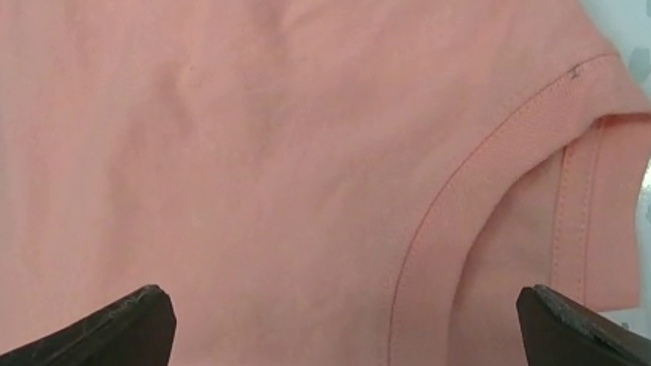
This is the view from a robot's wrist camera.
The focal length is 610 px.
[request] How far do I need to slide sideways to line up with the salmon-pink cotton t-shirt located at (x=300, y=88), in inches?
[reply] 0.7 in left.
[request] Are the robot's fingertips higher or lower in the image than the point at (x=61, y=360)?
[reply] Higher.
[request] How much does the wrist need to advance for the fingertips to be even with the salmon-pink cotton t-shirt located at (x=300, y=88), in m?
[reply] 0.100 m.
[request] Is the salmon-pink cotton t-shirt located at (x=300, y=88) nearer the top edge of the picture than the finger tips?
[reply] Yes.
